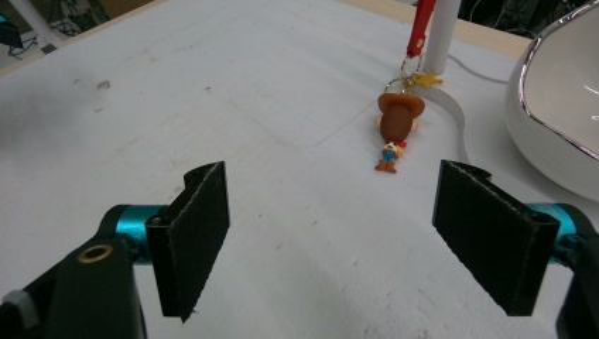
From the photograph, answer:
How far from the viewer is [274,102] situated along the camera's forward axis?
327mm

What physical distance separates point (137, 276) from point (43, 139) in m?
0.242

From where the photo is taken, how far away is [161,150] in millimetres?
306

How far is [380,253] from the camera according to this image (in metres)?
0.211

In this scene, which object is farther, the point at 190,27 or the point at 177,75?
the point at 190,27

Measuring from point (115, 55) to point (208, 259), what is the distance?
0.483m

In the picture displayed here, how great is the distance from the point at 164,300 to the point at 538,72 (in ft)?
0.848

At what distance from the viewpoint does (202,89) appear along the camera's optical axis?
14.27 inches

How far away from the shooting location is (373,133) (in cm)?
28.1

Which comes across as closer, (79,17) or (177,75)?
(177,75)

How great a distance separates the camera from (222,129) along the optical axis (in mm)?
313

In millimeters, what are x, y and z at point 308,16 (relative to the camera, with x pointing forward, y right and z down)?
(437, 14, -218)

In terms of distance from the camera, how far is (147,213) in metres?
0.076

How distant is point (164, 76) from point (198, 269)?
376mm

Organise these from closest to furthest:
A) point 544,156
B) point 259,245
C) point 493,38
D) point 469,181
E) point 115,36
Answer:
point 469,181, point 544,156, point 259,245, point 493,38, point 115,36

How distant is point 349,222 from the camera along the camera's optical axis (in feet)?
0.751

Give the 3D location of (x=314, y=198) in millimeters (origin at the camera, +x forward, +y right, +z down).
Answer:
(246, 12, 23)
